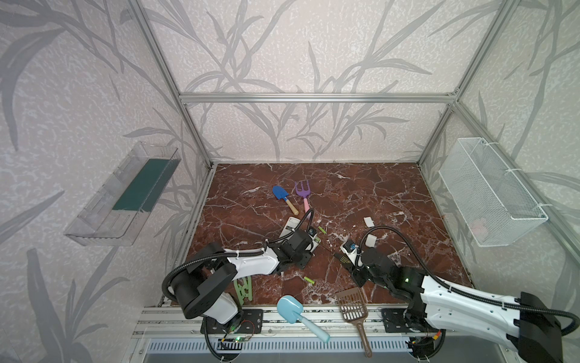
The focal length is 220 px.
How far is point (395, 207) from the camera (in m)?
1.067
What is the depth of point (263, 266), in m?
0.590
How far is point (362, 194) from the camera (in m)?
1.116
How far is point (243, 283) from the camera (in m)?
0.833
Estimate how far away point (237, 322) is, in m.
0.665
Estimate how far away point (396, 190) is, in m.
1.131
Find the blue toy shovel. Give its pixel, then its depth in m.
(279, 192), 1.126 m
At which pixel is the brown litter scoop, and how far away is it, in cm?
(352, 302), 79.7 cm
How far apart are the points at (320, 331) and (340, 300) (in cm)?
12.2
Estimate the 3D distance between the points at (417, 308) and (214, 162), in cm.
116.3
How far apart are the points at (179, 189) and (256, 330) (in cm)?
68.2
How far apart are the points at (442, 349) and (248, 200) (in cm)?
92.1
